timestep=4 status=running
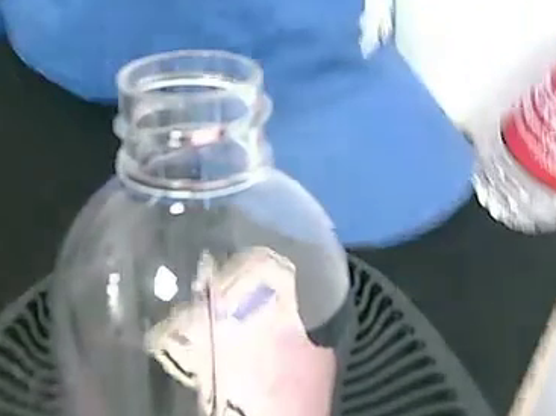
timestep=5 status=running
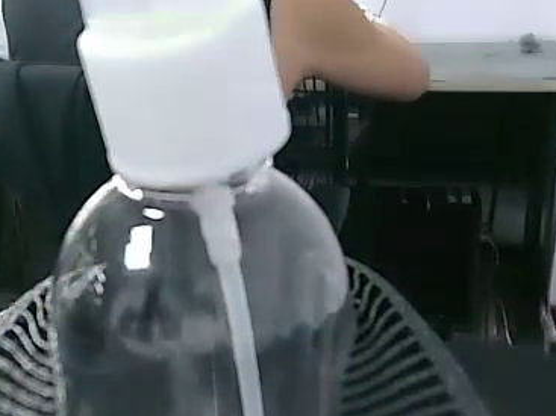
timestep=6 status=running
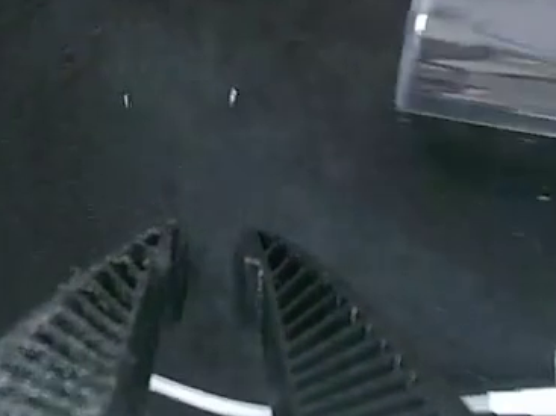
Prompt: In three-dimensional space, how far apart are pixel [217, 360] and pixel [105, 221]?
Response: 1.9 in

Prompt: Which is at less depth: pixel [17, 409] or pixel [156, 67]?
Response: pixel [17, 409]

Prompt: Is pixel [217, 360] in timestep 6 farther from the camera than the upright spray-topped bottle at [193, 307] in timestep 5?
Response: yes

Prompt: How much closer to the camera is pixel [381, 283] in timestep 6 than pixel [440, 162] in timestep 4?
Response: 6.2 in

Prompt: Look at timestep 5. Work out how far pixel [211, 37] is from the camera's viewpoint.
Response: 3.4 in

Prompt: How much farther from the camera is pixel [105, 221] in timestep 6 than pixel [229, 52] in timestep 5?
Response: 3.9 in

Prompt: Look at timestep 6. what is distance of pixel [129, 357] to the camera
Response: 3.9 in

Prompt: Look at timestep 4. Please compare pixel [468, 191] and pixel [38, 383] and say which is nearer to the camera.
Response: pixel [38, 383]

